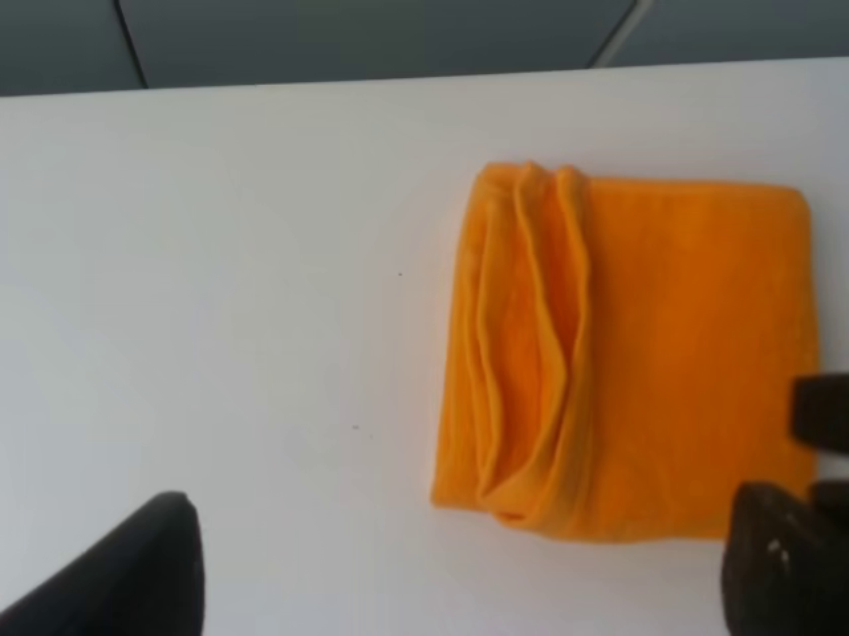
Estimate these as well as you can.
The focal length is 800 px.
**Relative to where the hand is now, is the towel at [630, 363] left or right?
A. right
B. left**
A

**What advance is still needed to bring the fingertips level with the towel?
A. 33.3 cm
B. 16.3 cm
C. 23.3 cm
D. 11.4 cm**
C

